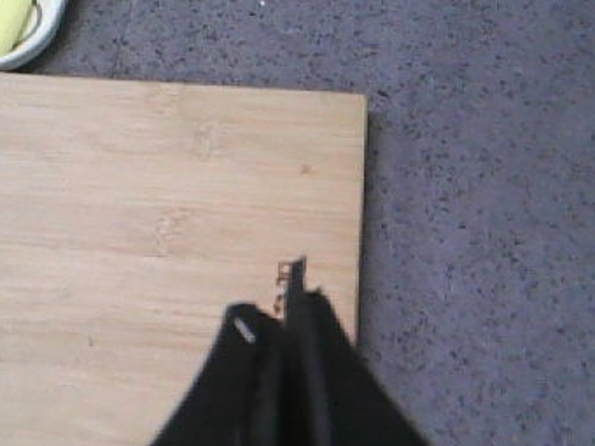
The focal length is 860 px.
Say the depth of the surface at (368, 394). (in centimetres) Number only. 9.0
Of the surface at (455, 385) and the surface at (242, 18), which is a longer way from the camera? surface at (242, 18)
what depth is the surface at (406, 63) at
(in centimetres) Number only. 38.7
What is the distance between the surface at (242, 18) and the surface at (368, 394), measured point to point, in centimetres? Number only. 33.6
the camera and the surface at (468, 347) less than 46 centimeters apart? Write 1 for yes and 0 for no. 1
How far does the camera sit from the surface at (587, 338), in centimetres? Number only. 31.5
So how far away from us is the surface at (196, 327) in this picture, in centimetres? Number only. 29.9
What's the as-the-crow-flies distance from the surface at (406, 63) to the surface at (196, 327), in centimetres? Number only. 16.3
